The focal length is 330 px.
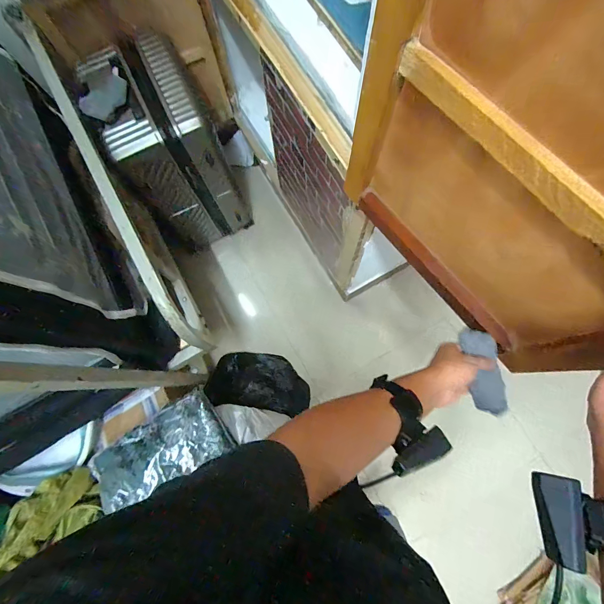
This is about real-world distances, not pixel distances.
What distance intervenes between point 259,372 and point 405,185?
96.2 centimetres

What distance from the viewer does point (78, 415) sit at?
3.225 feet

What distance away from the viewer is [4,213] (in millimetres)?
515

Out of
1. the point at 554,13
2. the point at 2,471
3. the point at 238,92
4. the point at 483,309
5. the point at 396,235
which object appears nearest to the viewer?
the point at 554,13

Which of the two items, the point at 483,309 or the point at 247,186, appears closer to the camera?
the point at 483,309

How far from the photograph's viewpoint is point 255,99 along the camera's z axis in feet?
4.029

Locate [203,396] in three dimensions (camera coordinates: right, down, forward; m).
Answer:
(-0.282, 0.269, 0.930)

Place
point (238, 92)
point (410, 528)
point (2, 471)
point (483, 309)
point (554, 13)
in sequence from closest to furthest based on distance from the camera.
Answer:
point (554, 13) → point (483, 309) → point (2, 471) → point (238, 92) → point (410, 528)

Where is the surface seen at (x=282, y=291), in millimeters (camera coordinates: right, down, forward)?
(-88, -47, 1475)

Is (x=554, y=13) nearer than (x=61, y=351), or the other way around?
(x=554, y=13)

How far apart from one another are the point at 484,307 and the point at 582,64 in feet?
1.076

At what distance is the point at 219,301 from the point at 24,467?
78.4cm

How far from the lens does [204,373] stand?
131.6 centimetres

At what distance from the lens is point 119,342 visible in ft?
2.460

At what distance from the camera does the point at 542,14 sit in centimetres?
23.5

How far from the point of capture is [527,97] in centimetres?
26.7

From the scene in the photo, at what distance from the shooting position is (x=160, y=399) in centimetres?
102.6

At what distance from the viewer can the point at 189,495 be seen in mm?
308

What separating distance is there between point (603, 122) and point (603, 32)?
0.055 m

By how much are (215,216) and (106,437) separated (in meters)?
0.837

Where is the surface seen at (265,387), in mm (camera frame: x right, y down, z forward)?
(-140, 327, 1255)

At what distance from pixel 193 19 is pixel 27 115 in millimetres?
530

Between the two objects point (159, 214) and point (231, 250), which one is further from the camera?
point (231, 250)
